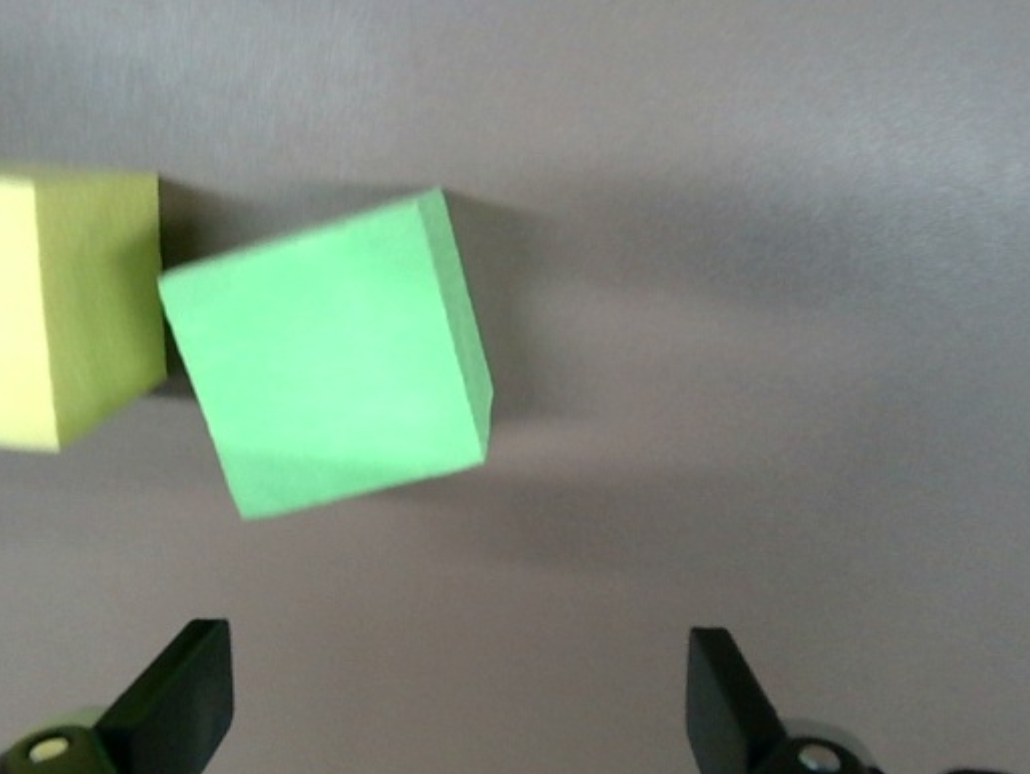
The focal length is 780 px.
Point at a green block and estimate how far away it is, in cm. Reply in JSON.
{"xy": [327, 339], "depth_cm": 17.0}
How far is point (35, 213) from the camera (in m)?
0.163
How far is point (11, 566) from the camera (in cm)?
25.1
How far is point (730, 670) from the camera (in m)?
0.131
